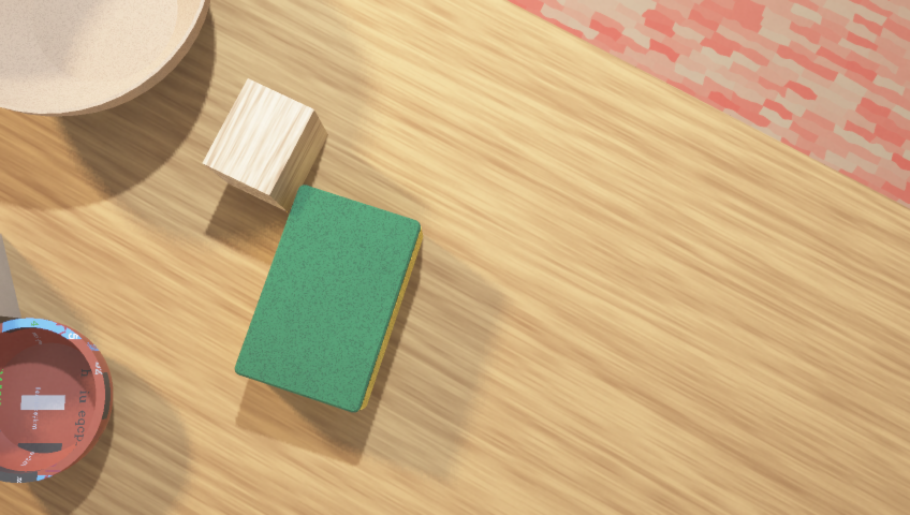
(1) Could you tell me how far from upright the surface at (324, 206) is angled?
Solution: Around 90°
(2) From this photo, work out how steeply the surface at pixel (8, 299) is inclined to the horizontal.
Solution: Around 90°
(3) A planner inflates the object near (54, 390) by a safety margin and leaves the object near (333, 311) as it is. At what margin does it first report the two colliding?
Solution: Around 65 mm
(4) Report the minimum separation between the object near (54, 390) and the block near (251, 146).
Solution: Around 105 mm
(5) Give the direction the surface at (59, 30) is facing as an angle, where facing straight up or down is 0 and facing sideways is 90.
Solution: Around 0°
